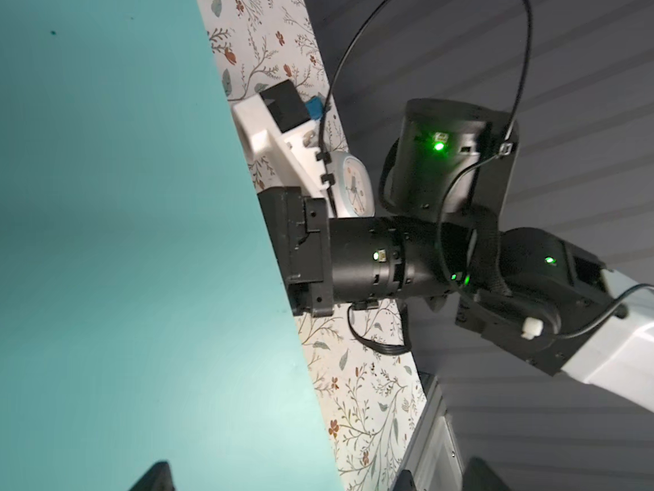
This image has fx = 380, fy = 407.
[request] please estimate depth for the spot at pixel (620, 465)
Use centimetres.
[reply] 60.4
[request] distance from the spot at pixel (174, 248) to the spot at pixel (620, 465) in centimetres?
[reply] 75.9
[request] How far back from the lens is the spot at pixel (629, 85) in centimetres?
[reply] 49.1
